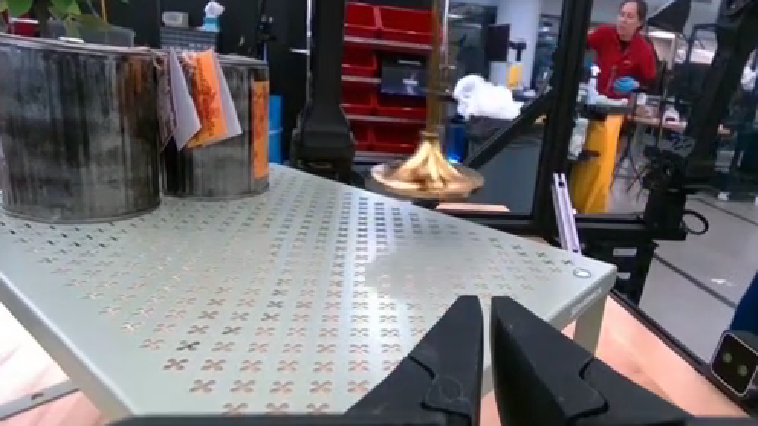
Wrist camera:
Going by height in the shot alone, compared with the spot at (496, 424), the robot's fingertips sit higher.
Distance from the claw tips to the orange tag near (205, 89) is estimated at 260 millimetres.
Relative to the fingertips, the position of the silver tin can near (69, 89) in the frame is higher.
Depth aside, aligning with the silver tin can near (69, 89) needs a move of 199 millimetres to the left and 41 millimetres up.
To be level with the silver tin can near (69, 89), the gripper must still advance 160 millimetres.
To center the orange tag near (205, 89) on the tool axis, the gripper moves 152 millimetres to the left and 38 millimetres up.
